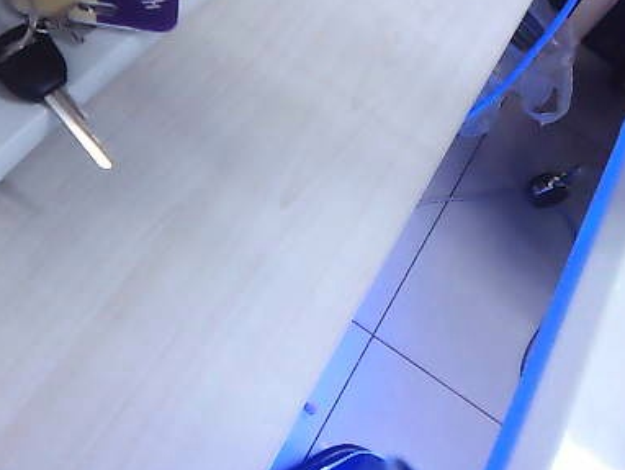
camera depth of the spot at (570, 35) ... 1422 mm
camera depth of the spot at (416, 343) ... 1186 mm
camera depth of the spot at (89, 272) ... 324 mm
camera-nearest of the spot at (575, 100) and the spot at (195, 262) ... the spot at (195, 262)
